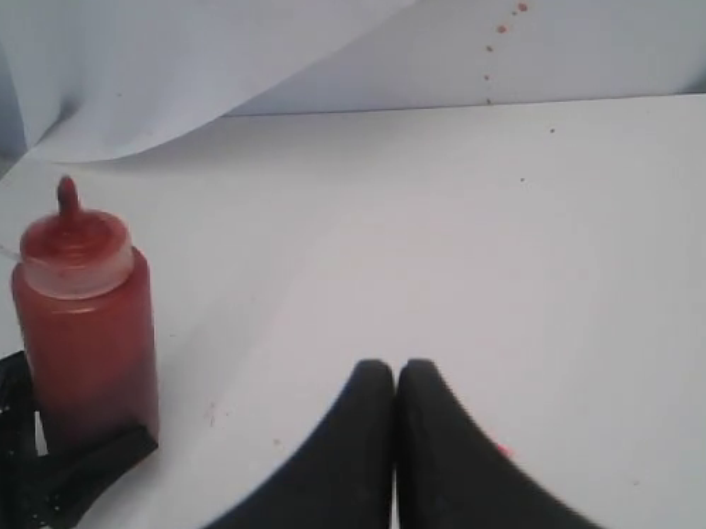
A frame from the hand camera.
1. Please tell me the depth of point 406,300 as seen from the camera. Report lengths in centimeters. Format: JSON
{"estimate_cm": 50.4}
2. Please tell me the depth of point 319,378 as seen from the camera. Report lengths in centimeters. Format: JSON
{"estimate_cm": 49.9}
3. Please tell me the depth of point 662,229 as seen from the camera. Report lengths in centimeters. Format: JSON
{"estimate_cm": 43.0}
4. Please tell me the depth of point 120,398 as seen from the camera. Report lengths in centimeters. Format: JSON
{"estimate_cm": 41.2}
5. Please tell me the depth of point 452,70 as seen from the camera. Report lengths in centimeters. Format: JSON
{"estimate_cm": 58.2}
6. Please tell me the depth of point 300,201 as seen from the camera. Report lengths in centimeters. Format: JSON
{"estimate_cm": 65.1}
